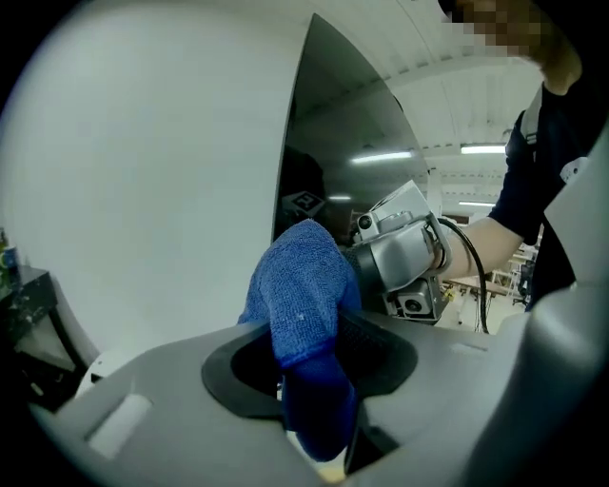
(1) How much distance separates the camera from pixel (440,215) (meters)? Roughly is fine.
Solution: 2.6 m from the camera.
